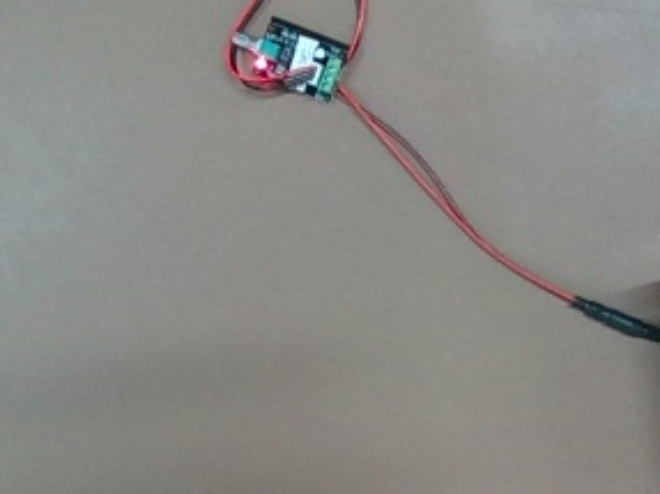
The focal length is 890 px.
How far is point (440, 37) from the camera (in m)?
0.522
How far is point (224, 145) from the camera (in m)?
0.535
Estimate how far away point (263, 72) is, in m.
0.519
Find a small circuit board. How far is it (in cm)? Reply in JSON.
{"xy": [304, 56], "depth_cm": 51.6}
